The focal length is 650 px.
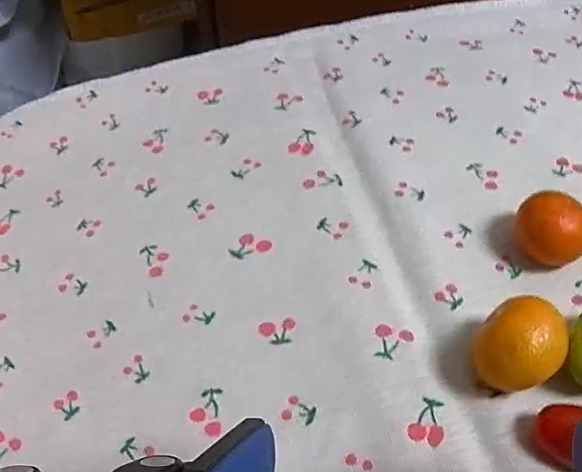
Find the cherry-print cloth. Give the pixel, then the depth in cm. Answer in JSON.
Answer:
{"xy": [216, 230], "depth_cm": 28.7}

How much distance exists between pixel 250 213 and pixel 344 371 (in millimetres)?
92

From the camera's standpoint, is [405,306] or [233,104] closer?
[405,306]

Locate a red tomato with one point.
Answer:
[559, 434]

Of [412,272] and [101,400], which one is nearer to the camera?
[101,400]

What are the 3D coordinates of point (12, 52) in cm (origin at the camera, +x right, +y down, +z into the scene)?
(-26.6, -17.0, 55.1)

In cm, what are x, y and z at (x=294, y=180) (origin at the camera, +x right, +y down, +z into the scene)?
(0.1, -2.6, 30.2)

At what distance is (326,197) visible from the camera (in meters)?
0.292

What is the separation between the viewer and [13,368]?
0.247 meters

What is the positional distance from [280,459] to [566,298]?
12.9cm

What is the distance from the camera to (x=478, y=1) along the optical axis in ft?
1.426

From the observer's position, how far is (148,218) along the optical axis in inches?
11.66

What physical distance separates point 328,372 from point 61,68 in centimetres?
48.6

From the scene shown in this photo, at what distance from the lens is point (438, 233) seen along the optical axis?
270 mm

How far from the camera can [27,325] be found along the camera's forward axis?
261 mm

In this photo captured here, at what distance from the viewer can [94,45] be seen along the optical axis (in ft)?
1.909

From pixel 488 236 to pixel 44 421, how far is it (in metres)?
0.197

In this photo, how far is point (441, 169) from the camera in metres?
0.297

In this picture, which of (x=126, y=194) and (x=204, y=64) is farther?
(x=204, y=64)
